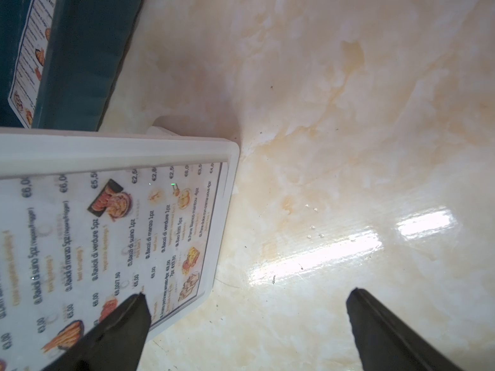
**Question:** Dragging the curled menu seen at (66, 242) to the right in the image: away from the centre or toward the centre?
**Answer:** toward the centre

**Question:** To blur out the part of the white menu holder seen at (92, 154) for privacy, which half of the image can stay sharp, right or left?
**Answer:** right

